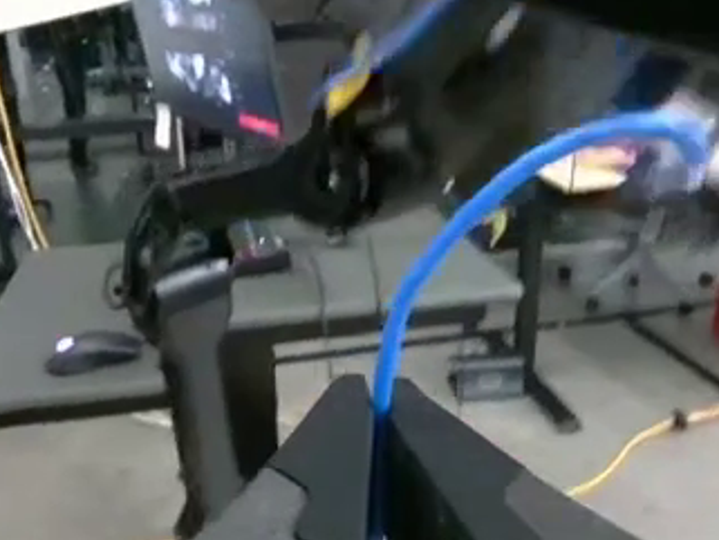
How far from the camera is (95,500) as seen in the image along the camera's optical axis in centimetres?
207.3

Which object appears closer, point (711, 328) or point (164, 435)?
point (164, 435)

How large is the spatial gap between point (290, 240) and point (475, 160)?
89.8 cm

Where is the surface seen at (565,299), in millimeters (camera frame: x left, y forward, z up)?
(-943, 3413, -136)

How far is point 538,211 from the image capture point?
8.406 feet

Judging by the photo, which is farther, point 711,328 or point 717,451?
point 711,328

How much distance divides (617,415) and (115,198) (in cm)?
239.8

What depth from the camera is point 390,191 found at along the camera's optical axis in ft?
1.15

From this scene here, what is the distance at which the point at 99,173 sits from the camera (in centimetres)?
344.8

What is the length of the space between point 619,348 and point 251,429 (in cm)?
229.2

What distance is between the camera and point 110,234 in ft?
10.73

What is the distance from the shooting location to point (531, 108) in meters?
0.24

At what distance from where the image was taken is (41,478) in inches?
85.66

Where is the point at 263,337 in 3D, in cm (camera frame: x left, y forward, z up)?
(12.8, 94.1, -8.8)

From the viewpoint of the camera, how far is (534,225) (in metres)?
2.61

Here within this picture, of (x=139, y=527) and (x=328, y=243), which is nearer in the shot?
(x=328, y=243)

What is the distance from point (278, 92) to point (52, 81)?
111.51 inches

